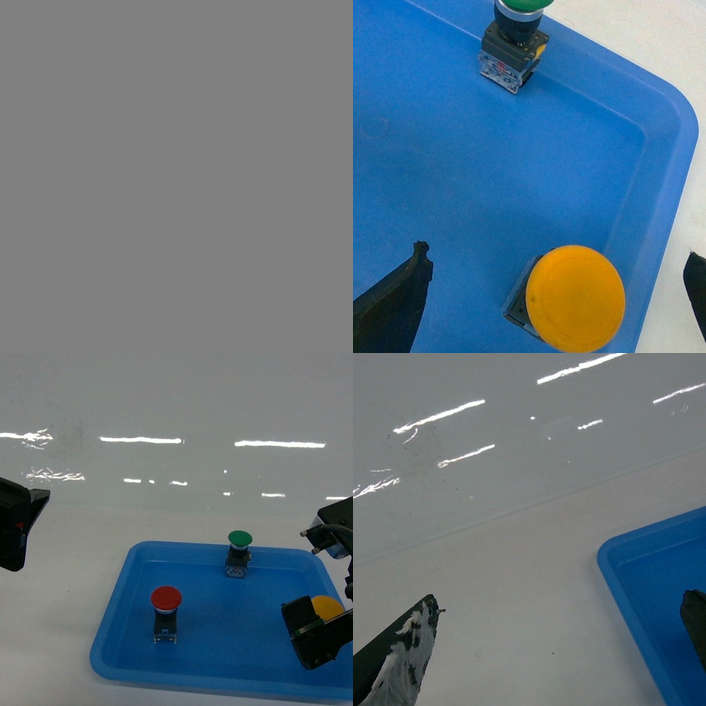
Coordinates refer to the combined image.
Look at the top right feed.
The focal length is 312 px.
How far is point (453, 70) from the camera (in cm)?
22.6
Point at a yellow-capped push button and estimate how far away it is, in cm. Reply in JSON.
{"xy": [575, 299], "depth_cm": 11.0}
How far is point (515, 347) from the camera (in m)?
0.170
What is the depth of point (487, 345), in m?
0.168
